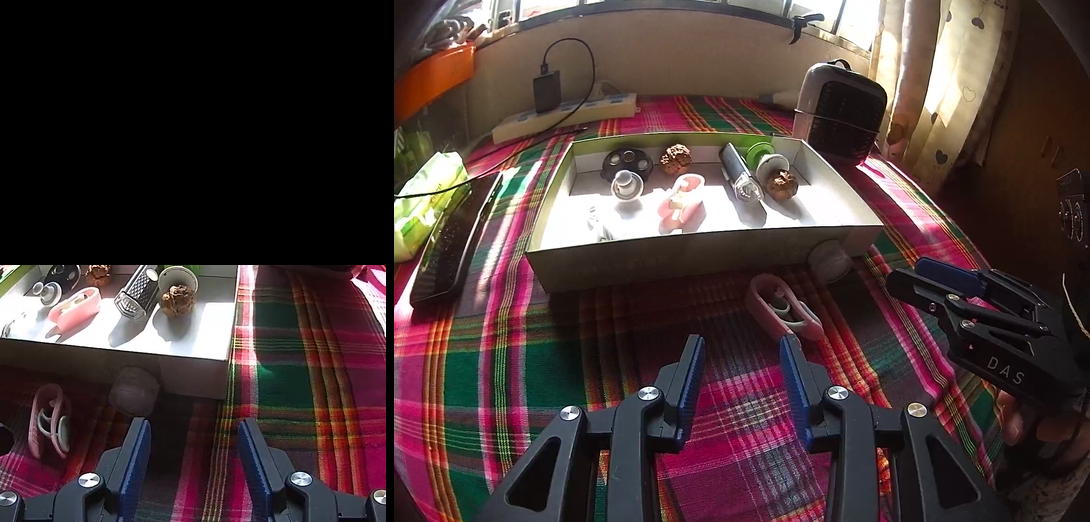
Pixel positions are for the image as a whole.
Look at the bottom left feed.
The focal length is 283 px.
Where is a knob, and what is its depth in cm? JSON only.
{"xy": [132, 396], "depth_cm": 15.2}
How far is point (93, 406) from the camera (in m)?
0.17
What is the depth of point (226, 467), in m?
0.14
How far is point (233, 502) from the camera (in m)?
0.13
